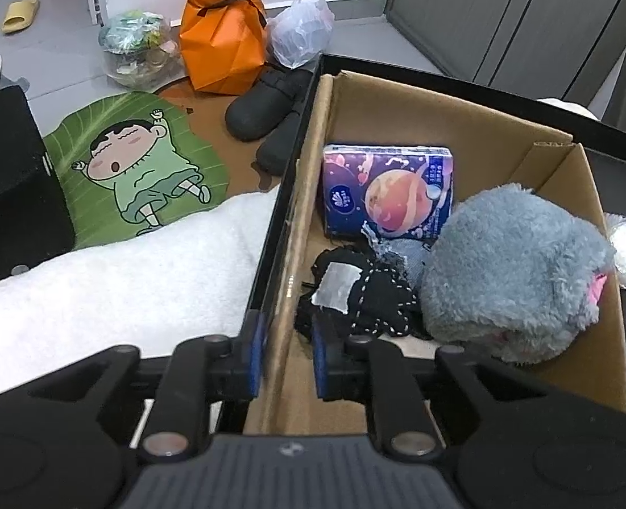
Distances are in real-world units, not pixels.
Measured point to point, the point at (599, 193) and the point at (208, 36) are 830 mm apart.
By my estimate, the point at (208, 36) is 829 mm from the camera.
The point at (132, 63) appears at a camera distance of 851 mm.
The distance from the point at (51, 8) to the point at (577, 33) is 1614 mm.
Between the point at (599, 193) and the point at (149, 19), the greater distance from the camera belongs to the point at (149, 19).
A string stretched from the point at (448, 153) to the point at (149, 19) would measure 915 mm.
The point at (51, 8) sits 1089 mm from the camera.
